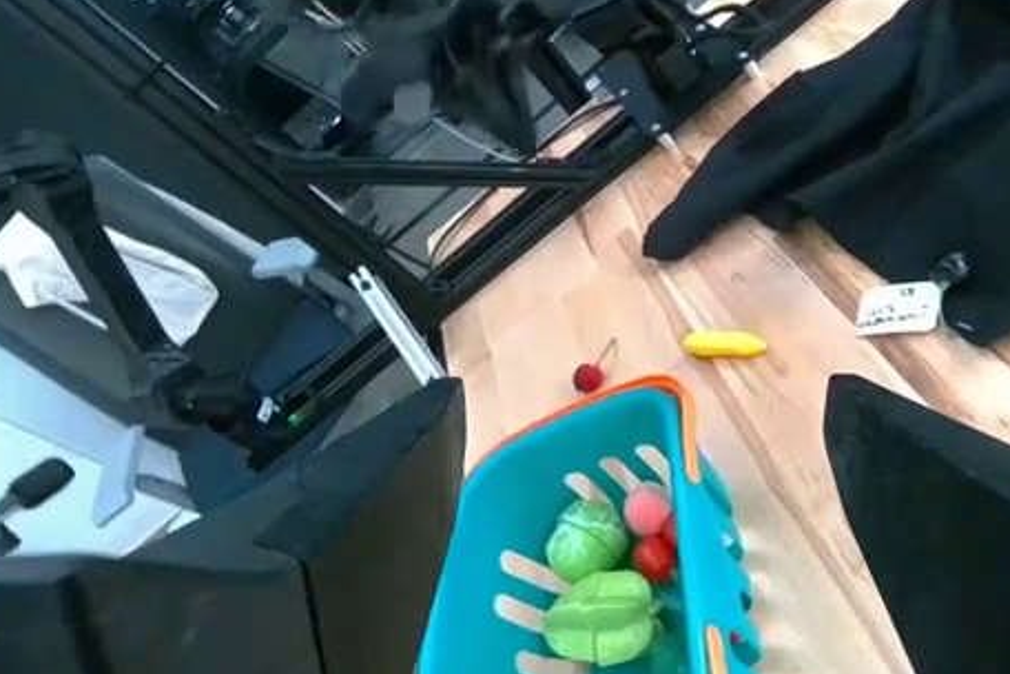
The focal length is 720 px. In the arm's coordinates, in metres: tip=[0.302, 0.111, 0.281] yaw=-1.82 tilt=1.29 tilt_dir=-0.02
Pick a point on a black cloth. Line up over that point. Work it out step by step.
Black cloth: at (913, 140)
Spot straight below the gripper: below the picture
Error right in the picture ≈ 0.069 m
Error up in the picture ≈ 0.347 m
Picture right, in the arm's axes = (cos(yaw), sin(yaw)) = (cos(-1.82), sin(-1.82)) = (-0.247, -0.969)
Picture up, in the arm's axes = (-sin(yaw), cos(yaw)) = (0.969, -0.247)
Move = error right * picture right + error up * picture up = 0.069 * (-0.247, -0.969) + 0.347 * (0.969, -0.247) = (0.319, -0.153) m
New position = tip + move = (0.302, 0.111) + (0.319, -0.153) = (0.621, -0.042) m
Distance to move = sqrt(0.319^2 + (-0.153)^2) = 0.354 m
Lined up before the move (within 0.02 m)? 0.354 >= 0.02, so no
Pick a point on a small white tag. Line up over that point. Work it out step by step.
Small white tag: at (898, 311)
Spot straight below the gripper: below the picture
Error right in the picture ≈ 0.011 m
Error up in the picture ≈ 0.250 m
Picture right, in the arm's axes = (cos(yaw), sin(yaw)) = (cos(-1.82), sin(-1.82)) = (-0.247, -0.969)
Picture up, in the arm's axes = (-sin(yaw), cos(yaw)) = (0.969, -0.247)
Move = error right * picture right + error up * picture up = 0.011 * (-0.247, -0.969) + 0.250 * (0.969, -0.247) = (0.240, -0.072) m
New position = tip + move = (0.302, 0.111) + (0.240, -0.072) = (0.542, 0.039) m
Distance to move = sqrt(0.240^2 + (-0.072)^2) = 0.251 m
Lined up before the move (within 0.02 m)? 0.251 >= 0.02, so no
